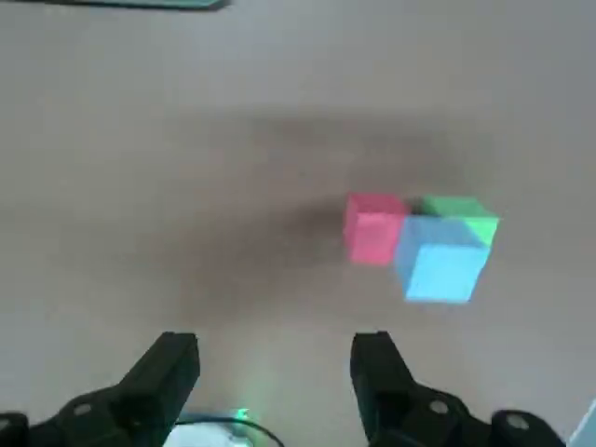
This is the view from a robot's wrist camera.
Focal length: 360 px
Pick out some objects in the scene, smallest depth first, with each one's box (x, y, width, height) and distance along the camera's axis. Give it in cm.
blue cube: [395, 215, 95, 89], 32.3 cm
red cube: [344, 193, 66, 72], 37.1 cm
green cube: [419, 196, 81, 51], 37.2 cm

